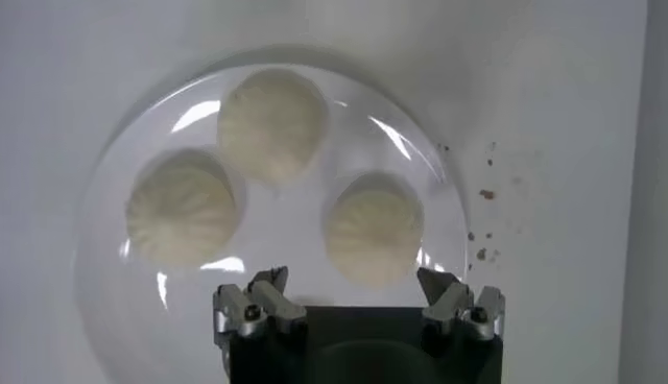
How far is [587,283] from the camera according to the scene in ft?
1.076

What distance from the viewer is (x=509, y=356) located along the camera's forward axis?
32.4 centimetres

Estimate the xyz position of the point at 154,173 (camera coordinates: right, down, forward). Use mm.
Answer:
(-143, -15, 266)

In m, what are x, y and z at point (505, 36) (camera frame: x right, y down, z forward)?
(0.151, -0.142, 0.306)

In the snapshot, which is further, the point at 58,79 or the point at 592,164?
the point at 592,164

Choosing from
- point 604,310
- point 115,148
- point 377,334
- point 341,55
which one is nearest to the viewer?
point 377,334

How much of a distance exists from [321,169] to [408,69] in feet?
0.383

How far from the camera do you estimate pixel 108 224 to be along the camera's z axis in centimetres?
26.3

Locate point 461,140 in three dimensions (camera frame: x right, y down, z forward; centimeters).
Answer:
(11.2, -4.8, 30.7)

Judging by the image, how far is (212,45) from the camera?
281 mm

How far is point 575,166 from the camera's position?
0.320m

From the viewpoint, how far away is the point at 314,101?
275mm

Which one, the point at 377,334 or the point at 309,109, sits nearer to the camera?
the point at 377,334

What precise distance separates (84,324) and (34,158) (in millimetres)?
137

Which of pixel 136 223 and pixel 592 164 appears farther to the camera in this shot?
pixel 592 164

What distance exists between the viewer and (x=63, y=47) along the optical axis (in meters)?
0.269

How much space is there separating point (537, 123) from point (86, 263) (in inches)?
15.74

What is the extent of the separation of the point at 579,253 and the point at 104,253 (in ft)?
1.374

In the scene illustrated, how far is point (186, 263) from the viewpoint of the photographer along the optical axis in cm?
28.0

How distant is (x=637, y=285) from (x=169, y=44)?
0.482m

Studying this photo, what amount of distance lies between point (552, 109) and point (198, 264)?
34.3 cm

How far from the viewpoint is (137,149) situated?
0.259m

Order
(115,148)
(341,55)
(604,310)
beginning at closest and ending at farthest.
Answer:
(115,148), (341,55), (604,310)
